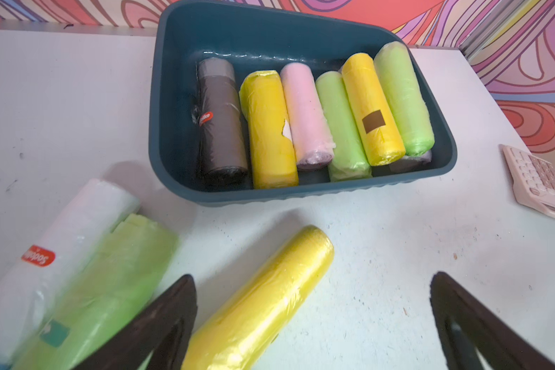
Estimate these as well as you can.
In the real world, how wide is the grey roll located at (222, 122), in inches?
1.9
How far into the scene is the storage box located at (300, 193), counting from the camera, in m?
0.218
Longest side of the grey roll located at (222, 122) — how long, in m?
0.151
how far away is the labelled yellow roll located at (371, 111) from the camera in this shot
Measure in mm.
279
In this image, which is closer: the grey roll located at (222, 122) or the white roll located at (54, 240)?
white roll
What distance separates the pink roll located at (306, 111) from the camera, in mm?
290
